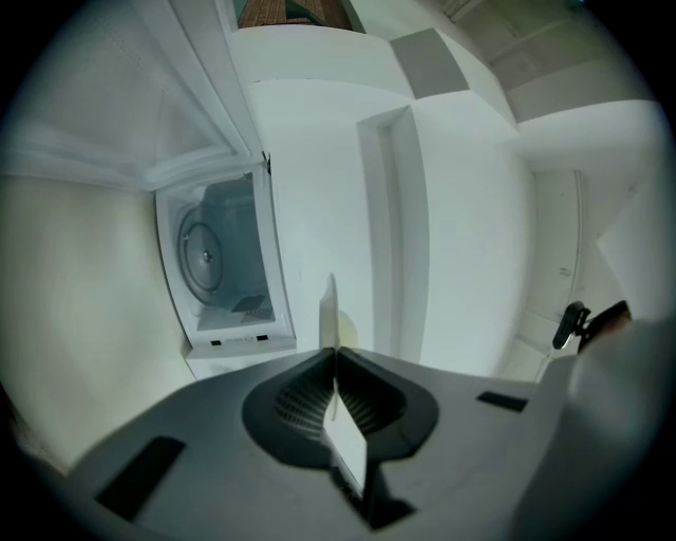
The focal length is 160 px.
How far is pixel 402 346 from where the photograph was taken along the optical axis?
0.729m

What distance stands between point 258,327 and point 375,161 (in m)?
0.685

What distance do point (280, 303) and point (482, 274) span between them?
0.874m

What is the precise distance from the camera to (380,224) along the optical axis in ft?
2.008

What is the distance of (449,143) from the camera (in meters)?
0.461

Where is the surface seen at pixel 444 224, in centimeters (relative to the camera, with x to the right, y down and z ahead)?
(38.4, -16.5, 50.6)

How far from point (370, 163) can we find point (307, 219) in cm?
33.8

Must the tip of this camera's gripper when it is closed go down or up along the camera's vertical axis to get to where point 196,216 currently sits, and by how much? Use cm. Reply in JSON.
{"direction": "up", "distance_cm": 17.8}

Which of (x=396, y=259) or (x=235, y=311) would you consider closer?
(x=235, y=311)

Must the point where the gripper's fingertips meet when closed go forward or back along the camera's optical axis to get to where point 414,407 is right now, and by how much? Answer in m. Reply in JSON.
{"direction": "back", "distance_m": 0.069}

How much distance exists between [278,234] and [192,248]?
210mm

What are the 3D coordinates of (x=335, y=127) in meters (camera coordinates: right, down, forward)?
(-0.012, -0.551, 0.495)

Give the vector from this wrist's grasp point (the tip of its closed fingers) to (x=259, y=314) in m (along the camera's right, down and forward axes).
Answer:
(-0.174, 0.041, 0.199)

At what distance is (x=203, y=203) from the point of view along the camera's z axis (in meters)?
0.311

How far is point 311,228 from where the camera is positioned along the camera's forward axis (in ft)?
1.795

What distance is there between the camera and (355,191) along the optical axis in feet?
1.848

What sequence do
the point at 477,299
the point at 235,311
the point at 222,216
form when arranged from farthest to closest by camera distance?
1. the point at 477,299
2. the point at 222,216
3. the point at 235,311

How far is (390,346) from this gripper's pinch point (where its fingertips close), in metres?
0.762

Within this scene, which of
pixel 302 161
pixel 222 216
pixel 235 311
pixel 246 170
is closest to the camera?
pixel 246 170

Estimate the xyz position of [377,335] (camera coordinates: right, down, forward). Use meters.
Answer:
(0.185, 0.311, 0.709)

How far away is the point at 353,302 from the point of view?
64.3 cm

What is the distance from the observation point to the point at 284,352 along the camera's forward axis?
26.5 centimetres

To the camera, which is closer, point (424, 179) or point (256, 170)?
point (256, 170)

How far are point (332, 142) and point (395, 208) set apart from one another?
1.190 feet

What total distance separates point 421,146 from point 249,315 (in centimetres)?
72.0

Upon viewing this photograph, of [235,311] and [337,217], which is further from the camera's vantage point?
[337,217]

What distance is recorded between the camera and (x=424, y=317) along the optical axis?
57.1 cm
